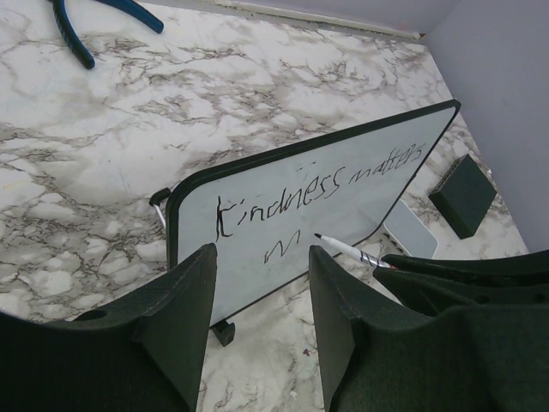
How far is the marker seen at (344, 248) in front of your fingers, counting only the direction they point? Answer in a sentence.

Moving straight along its axis, the tool tip reaches the level of the marker seen at (344, 248) after 8.2 cm.

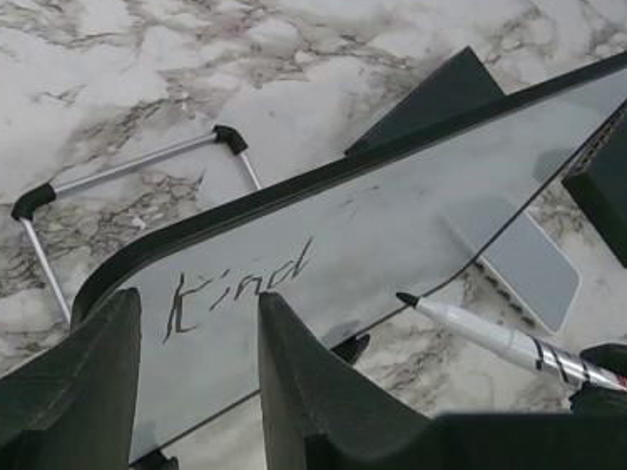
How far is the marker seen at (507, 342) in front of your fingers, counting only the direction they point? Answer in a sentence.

Moving straight along its axis, the tool tip reaches the level of the marker seen at (507, 342) after 1.7 cm.

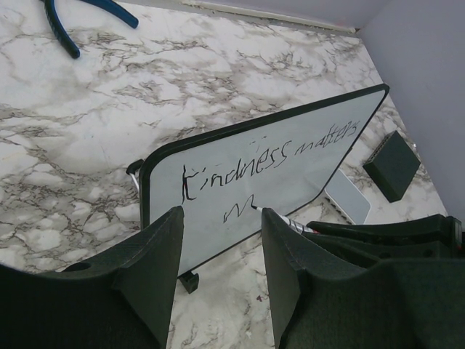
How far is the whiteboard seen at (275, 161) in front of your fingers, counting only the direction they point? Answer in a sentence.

Moving straight along its axis, the tool tip reaches the level of the whiteboard seen at (275, 161) after 10.4 cm.

